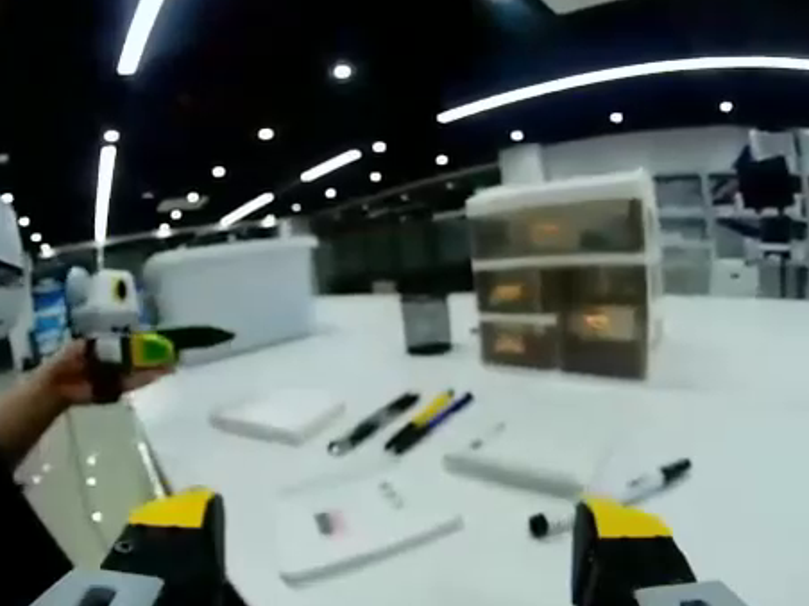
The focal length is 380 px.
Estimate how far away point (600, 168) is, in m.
4.544
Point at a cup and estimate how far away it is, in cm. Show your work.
Position in the image: (426, 324)
Opposite edges: (403, 326), (449, 322)
Size in pixels = √((449 − 403)² + (326 − 322)²) = 46 px
Real size ≈ 7.6 cm
Depth = focal length × real size / size in pixels = 380 × 7.6 / 46 = 62.8 cm
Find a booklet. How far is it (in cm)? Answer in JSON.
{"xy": [367, 526], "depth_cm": 20.3}
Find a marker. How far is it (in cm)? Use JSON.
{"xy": [645, 483], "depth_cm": 19.4}
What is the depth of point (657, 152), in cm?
391.6
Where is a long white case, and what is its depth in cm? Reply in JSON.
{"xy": [514, 467], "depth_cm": 24.3}
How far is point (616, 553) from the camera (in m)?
0.070
